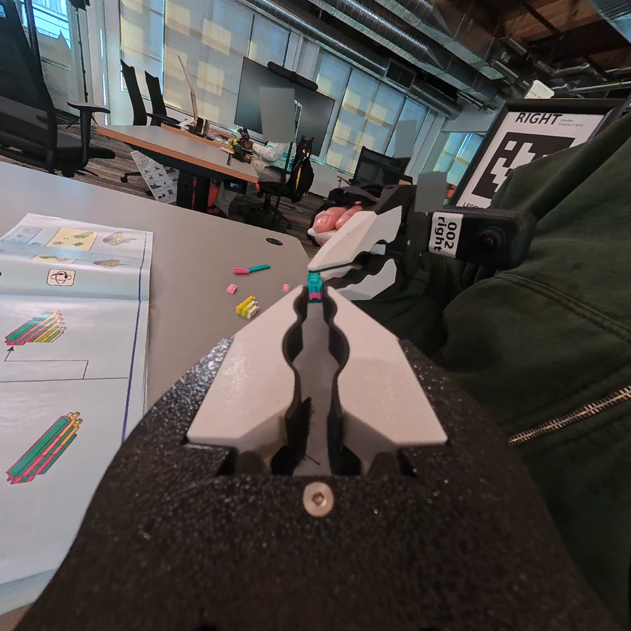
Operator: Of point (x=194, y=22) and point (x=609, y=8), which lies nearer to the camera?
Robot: point (x=609, y=8)
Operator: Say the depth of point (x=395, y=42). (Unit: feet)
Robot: 13.9
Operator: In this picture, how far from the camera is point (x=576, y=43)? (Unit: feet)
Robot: 11.5
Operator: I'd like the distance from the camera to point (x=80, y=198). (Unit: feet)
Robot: 1.3
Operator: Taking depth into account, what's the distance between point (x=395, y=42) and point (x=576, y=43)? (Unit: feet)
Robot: 8.0
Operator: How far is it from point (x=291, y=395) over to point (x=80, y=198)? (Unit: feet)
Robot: 1.7
